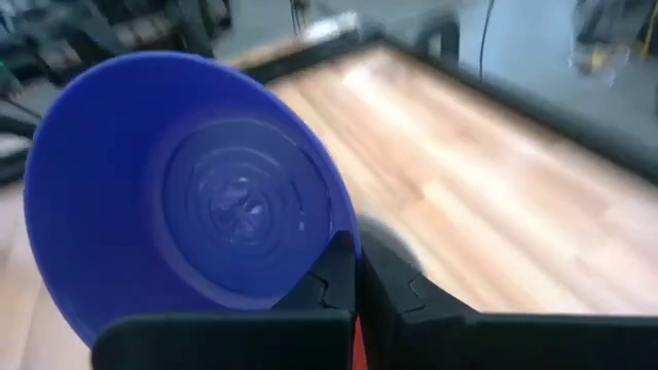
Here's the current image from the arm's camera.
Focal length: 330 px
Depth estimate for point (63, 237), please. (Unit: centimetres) 12.5
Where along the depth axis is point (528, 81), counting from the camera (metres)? 2.253
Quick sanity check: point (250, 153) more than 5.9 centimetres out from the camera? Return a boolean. true
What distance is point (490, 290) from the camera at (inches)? 9.8
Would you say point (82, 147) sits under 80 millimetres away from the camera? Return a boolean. false
